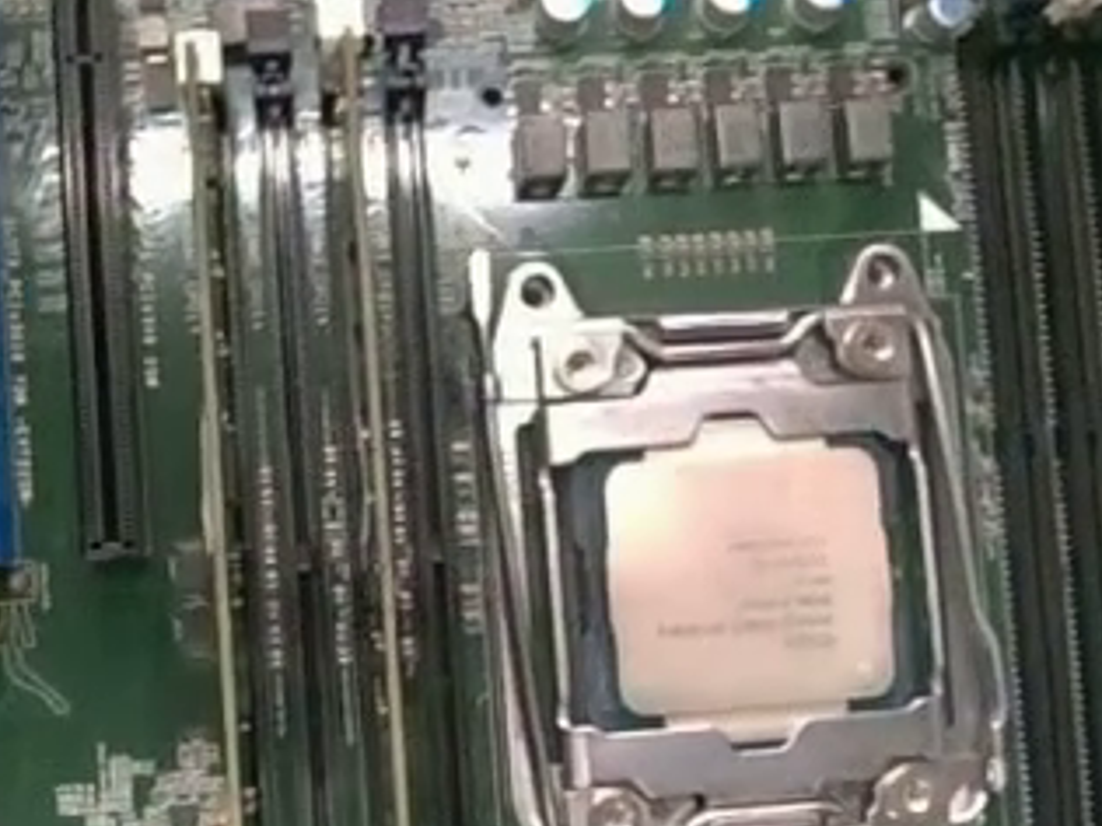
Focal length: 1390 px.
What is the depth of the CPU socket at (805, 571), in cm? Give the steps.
Real size ≈ 7.6 cm
Endpoints: (490, 594), (978, 559)
Size in the image = sqrt((978 - 490)^2 + (594 - 559)^2) = 489 px
Depth = focal length * real size / size in the image = 1390 * 7.6 / 489 = 21.6 cm
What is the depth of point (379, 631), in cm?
21.4
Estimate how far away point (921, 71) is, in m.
0.225
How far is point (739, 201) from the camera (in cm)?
22.2
